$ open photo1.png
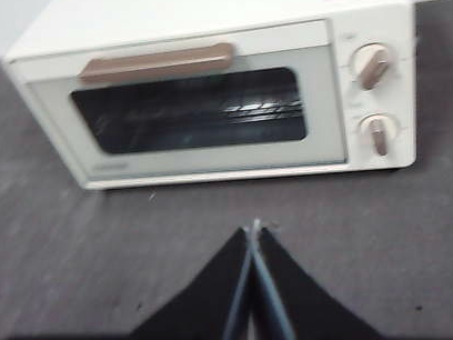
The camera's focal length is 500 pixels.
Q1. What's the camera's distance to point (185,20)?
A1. about 42.3 cm

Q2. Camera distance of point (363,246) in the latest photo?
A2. about 46.2 cm

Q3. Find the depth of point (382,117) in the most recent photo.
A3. about 44.2 cm

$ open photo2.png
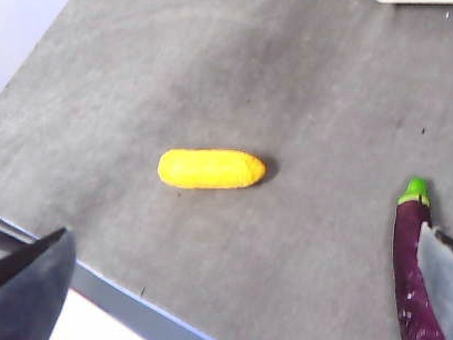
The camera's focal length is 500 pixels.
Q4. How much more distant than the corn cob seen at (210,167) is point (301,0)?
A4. about 10.3 cm

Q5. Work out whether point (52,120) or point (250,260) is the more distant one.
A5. point (52,120)

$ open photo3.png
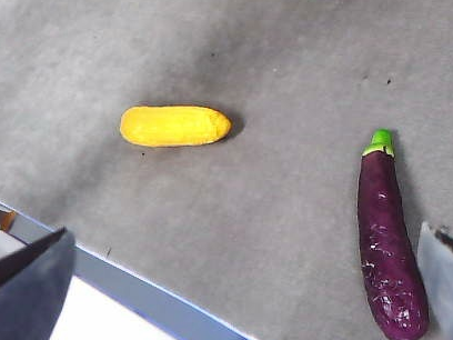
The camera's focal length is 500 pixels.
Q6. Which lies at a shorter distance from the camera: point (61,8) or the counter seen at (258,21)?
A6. the counter seen at (258,21)

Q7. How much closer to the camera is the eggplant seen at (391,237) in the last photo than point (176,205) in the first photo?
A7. 19.7 cm

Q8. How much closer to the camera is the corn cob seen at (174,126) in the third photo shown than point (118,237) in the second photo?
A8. 9.6 cm

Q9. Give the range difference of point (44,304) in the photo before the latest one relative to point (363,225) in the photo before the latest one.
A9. about -33.1 cm

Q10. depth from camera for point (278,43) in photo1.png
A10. about 40.3 cm

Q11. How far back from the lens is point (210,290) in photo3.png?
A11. about 45.9 cm

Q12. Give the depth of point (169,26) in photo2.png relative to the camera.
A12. about 74.5 cm

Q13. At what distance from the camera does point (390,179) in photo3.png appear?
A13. about 38.6 cm

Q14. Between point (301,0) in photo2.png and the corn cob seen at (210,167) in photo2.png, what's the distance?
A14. about 26.1 cm

